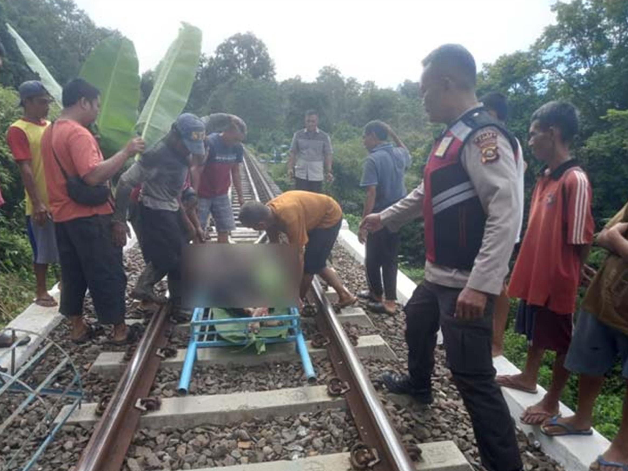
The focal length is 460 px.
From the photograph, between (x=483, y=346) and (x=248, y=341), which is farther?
(x=248, y=341)

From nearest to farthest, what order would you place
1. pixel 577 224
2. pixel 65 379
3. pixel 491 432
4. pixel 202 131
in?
pixel 491 432
pixel 577 224
pixel 65 379
pixel 202 131

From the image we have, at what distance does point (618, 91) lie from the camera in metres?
13.2

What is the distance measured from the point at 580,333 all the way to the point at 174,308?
3.38 m

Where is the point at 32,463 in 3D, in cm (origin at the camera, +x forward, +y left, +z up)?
(250, 153, -124)

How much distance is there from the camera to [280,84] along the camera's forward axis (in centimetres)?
5492

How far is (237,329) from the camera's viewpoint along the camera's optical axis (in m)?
3.82

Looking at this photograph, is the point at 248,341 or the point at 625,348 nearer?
the point at 625,348

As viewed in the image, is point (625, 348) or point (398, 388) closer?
point (625, 348)

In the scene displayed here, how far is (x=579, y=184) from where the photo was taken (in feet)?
9.12

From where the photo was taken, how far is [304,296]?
4593 mm

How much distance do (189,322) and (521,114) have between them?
13651 mm

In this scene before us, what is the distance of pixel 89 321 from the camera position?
14.4 ft

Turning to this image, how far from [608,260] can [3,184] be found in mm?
7439

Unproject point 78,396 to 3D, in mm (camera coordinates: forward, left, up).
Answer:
(3012, 1547, -1060)

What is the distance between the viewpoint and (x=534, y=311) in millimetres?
3027

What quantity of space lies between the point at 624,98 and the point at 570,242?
13314mm

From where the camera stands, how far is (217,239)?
665cm

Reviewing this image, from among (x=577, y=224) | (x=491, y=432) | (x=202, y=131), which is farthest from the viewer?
(x=202, y=131)

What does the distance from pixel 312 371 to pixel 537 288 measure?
1.63 metres

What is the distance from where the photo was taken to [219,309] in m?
4.14

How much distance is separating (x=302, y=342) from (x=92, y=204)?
203cm

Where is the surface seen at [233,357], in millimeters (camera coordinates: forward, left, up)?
(3668, 643, -973)
